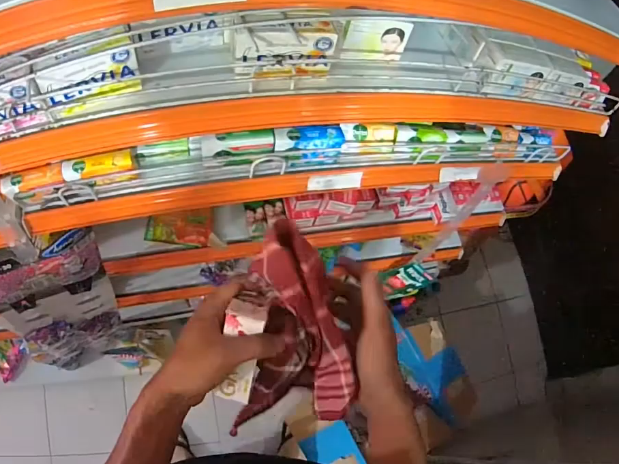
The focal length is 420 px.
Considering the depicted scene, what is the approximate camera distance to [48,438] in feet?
3.582

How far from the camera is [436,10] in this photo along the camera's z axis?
0.302 meters

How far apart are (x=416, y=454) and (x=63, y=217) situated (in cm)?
50.8

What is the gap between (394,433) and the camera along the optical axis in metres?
0.363

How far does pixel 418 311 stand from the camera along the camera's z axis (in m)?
1.495

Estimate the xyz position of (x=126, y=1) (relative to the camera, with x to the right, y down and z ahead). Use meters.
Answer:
(-0.119, -0.172, 0.249)

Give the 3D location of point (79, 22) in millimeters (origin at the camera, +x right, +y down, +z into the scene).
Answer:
(-160, -165, 252)

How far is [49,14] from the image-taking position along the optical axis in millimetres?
231

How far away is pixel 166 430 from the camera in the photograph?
34.3 centimetres

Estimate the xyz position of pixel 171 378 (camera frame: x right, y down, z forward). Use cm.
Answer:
(-11.8, 12.8, 33.7)

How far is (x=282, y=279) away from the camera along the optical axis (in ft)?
1.227

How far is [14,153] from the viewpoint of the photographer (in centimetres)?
34.1

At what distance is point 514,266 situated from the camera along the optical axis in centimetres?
165.6
